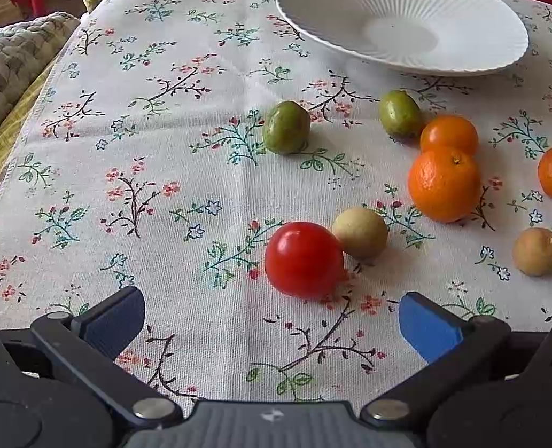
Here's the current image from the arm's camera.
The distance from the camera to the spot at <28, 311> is 183 mm.
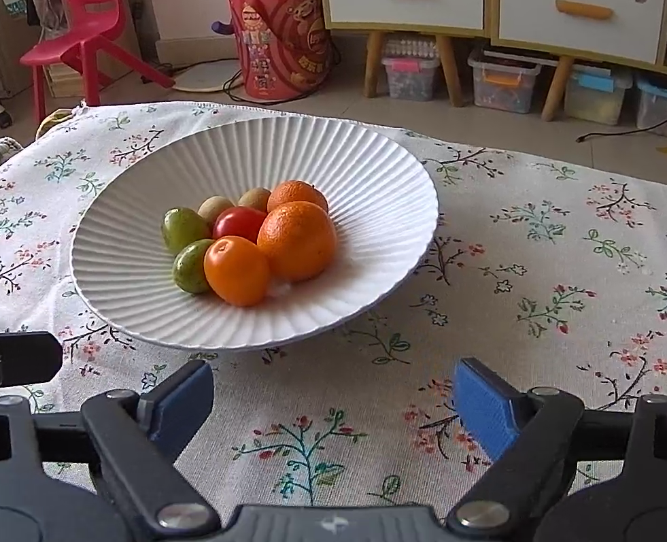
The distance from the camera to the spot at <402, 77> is 1142 mm.
